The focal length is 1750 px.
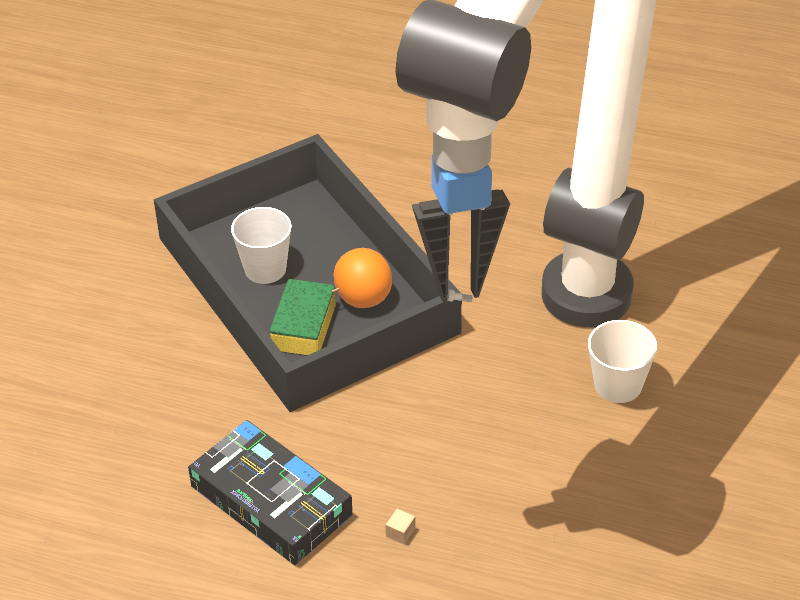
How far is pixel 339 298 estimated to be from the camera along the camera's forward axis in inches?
93.42

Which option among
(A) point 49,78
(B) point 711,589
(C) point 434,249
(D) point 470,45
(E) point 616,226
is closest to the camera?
(D) point 470,45

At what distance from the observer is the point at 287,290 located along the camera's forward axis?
233.1 centimetres

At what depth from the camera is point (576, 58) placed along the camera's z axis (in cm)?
273.7

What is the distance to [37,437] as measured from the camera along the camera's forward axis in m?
2.21

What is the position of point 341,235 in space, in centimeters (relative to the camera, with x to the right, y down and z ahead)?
(-8.2, -9.1, 246.0)

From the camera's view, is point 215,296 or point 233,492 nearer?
point 233,492

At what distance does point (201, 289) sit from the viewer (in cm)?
237.6

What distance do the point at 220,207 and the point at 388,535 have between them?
0.61m

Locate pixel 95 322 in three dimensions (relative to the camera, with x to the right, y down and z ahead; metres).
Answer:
(-0.409, 0.030, 2.353)

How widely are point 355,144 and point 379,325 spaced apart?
1.480 ft

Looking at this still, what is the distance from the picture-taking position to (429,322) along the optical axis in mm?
2275

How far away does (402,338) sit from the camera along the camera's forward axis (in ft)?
7.43

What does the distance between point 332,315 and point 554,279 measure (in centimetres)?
30.1

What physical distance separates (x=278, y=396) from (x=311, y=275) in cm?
22.2

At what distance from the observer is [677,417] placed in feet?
7.28

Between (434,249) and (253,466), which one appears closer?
(434,249)
